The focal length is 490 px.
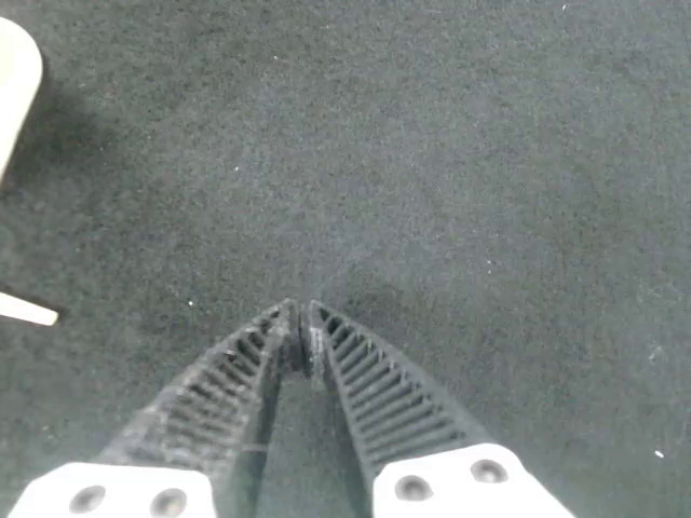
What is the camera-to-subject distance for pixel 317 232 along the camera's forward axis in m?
0.158

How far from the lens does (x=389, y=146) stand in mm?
169

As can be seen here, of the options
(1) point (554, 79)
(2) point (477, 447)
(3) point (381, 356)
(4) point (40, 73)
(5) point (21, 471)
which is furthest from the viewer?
(1) point (554, 79)

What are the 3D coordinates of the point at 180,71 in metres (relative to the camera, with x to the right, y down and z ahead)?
(-0.053, -0.061, 0.165)

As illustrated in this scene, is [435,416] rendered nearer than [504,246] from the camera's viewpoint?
Yes

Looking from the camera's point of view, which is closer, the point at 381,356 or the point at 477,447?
the point at 477,447

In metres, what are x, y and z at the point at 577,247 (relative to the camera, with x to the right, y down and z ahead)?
(0.082, -0.002, 0.170)

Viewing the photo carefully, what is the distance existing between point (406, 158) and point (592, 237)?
0.232 ft

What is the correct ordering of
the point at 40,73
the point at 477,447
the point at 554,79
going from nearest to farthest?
the point at 477,447, the point at 40,73, the point at 554,79

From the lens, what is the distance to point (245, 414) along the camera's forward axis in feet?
0.288

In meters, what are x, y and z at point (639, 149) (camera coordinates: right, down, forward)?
(0.112, -0.038, 0.184)

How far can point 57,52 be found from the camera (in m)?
0.161

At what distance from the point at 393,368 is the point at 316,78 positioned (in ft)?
0.366

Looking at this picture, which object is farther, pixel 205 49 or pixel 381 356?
pixel 205 49

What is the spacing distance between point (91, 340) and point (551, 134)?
0.168m

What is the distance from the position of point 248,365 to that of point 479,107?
0.421ft

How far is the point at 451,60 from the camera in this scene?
18.2 centimetres

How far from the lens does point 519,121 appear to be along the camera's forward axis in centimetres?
17.9

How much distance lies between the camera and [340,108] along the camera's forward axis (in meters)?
0.170

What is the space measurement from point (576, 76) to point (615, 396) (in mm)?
117

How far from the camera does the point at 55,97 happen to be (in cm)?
15.7

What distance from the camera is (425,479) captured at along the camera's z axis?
0.074m
